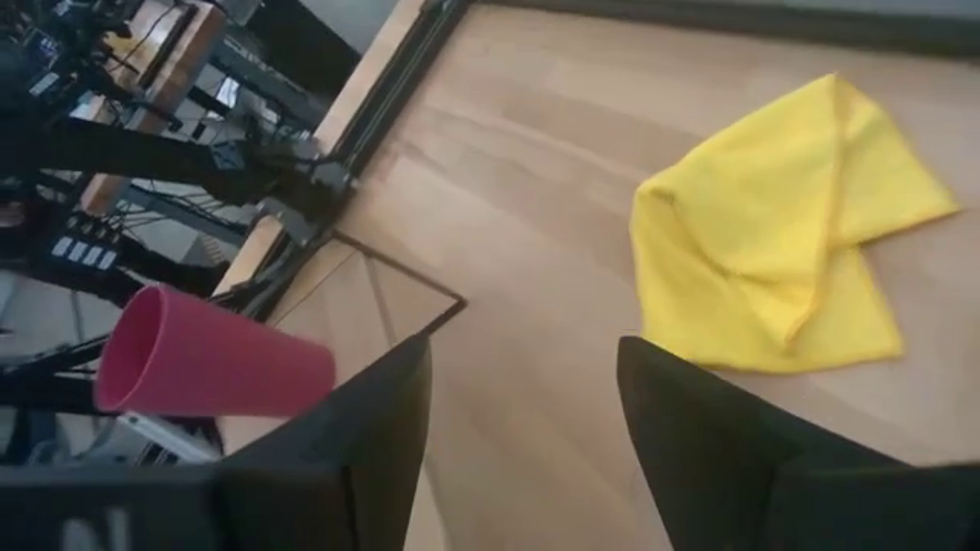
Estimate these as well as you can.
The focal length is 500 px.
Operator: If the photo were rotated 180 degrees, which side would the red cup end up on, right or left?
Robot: Right
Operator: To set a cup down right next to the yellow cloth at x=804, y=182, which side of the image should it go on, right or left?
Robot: Right
